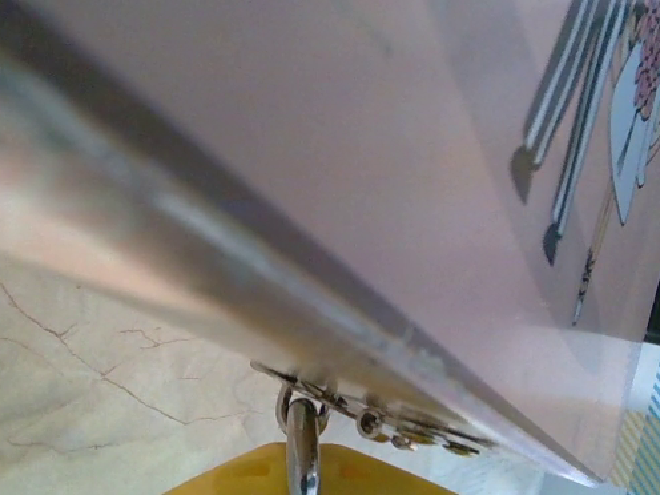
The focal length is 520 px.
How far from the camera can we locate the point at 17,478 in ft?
0.323

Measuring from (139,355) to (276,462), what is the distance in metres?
0.053

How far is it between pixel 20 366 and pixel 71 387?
12 mm

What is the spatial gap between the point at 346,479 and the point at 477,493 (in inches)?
13.79

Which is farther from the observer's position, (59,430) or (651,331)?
(651,331)

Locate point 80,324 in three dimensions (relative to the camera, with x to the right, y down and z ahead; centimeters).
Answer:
(-5.2, 1.6, 10.4)

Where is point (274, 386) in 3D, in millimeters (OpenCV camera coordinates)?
(-17, 43, 160)

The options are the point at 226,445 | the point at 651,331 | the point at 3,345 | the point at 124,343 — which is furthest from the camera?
the point at 651,331

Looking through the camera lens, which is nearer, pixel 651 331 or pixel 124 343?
pixel 124 343

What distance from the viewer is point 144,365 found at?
0.119 m

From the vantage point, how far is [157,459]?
0.127 m

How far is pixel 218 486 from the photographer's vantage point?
0.071 meters

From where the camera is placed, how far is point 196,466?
13.8 centimetres

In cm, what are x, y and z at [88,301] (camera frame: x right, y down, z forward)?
(-5.0, 1.1, 10.5)

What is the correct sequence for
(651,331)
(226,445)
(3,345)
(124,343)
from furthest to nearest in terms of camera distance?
(651,331) → (226,445) → (124,343) → (3,345)

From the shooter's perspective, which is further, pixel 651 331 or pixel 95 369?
pixel 651 331

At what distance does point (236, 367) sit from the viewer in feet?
0.475

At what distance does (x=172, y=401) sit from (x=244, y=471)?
0.190 ft

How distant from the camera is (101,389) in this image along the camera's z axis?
0.111 meters

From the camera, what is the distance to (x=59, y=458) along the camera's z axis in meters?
0.105

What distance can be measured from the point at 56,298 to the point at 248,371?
0.209 ft

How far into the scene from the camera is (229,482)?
7.2 cm

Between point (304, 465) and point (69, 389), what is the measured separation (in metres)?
0.064
